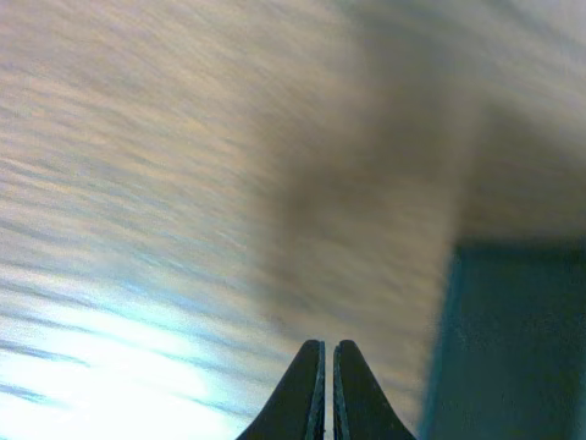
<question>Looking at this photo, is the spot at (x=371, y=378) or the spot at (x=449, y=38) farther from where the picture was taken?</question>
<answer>The spot at (x=449, y=38).</answer>
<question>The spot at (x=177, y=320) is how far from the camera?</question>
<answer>0.161 m.</answer>
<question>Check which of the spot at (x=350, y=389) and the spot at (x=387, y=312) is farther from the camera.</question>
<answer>The spot at (x=387, y=312).</answer>
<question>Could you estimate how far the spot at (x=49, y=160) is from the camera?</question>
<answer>0.161 m.</answer>
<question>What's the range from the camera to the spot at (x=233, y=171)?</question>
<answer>0.167 m.</answer>
